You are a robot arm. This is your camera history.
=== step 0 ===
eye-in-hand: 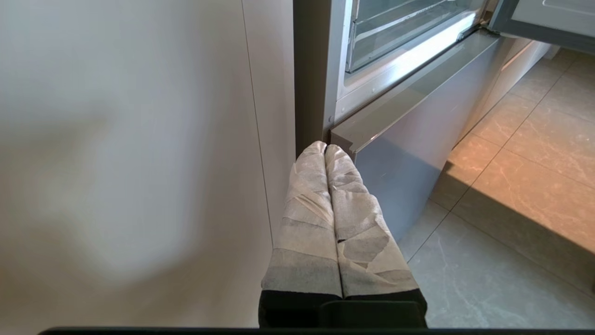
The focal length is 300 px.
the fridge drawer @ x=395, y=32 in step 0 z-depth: 531 millimetres
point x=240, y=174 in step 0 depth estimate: 380 millimetres
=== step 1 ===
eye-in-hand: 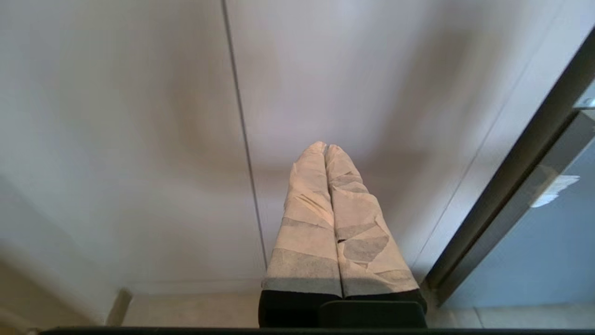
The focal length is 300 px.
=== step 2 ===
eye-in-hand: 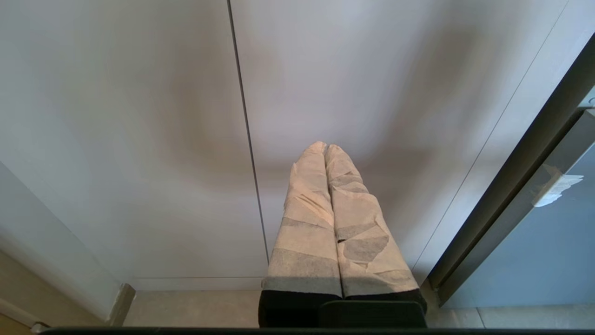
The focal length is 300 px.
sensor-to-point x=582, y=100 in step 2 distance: 495 millimetres
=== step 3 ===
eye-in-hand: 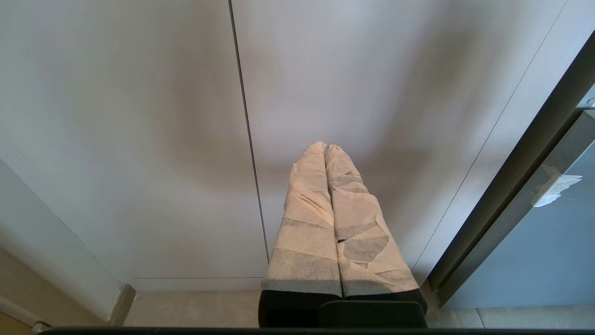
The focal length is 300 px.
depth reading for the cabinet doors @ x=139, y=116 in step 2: 503 millimetres
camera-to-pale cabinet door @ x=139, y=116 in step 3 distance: 503 millimetres
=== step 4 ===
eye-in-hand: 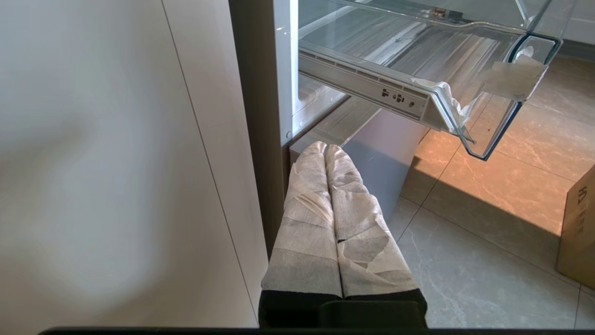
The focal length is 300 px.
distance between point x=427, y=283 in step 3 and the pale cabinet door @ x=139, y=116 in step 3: 1025 millimetres
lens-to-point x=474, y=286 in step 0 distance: 1055 millimetres
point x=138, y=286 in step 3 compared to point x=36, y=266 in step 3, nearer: Point x=36, y=266 in step 3
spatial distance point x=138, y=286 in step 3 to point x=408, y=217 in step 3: 852 millimetres
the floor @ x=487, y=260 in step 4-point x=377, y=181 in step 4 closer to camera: Point x=377, y=181 in step 4
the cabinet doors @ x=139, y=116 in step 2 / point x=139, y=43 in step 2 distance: 129 millimetres
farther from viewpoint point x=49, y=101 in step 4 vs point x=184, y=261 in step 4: Point x=184, y=261 in step 4
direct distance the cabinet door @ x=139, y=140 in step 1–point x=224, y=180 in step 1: 171 millimetres
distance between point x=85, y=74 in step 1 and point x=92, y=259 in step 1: 568 millimetres
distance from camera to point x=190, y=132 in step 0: 292 millimetres
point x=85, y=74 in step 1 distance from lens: 436 millimetres
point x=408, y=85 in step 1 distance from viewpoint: 482 millimetres
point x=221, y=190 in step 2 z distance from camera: 651 millimetres
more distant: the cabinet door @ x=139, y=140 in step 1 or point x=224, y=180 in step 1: Point x=224, y=180 in step 1
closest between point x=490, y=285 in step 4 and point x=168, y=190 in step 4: Point x=168, y=190 in step 4
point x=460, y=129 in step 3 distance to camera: 558 millimetres
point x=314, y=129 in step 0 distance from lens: 450 millimetres
